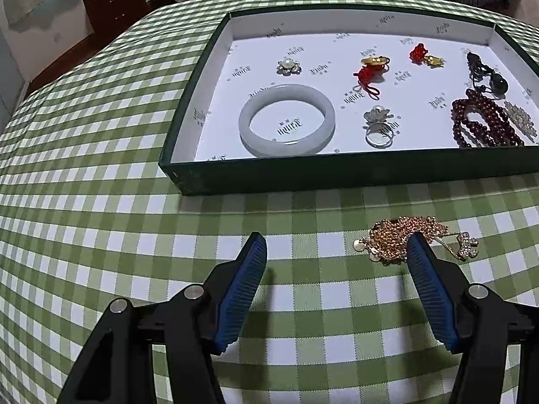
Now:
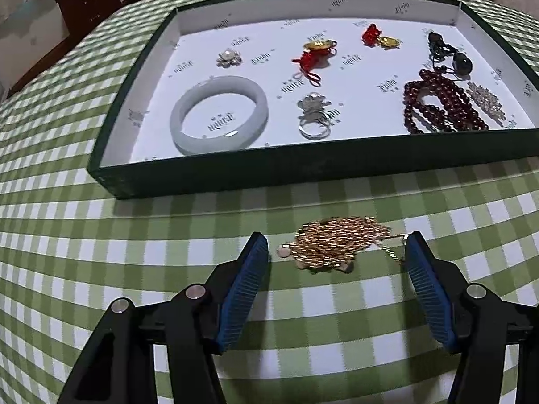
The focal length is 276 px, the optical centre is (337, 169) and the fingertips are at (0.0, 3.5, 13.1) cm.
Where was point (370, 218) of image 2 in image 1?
[431, 218]
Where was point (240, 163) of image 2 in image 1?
[314, 167]
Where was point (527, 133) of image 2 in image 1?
out of view
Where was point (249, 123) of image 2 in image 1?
[320, 130]
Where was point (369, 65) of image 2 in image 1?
[419, 82]
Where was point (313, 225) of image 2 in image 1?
[385, 222]
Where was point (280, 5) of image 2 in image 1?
[331, 19]
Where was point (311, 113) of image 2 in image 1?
[375, 124]
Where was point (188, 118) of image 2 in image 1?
[255, 121]
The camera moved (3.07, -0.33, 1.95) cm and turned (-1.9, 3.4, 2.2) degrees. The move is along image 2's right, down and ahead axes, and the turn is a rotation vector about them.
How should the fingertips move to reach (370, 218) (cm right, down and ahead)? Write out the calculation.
Same point in image 1: (431, 218)
Lens distortion: too large to triangulate
Depth ≈ 14.1 cm
Right of the camera = (x − centre x) × depth ÷ focal length = (370 − 337) × 14.1 ÷ 276 = 1.7 cm
Down from the camera = (y − centre y) × depth ÷ focal length = (218 − 169) × 14.1 ÷ 276 = 2.5 cm
Offset = (right, down, depth) − fingertips = (1.7, 2.5, 14.1) − (0.0, 3.5, 13.1) = (1.7, -1.0, 1.0) cm
Is that point where the fingertips would close? maybe
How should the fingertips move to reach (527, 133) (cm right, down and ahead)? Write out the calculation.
Same point in image 1: out of view, so can't triangulate
Depth ≈ 14.4 cm
Right of the camera ≈ 12.0 cm
Down from the camera ≈ -2.2 cm
Offset = (right, down, depth) − fingertips = (12.0, -2.2, 14.4) − (0.0, 3.5, 13.1) = (12.0, -5.7, 1.3) cm
Is that point where the fingertips would close? no
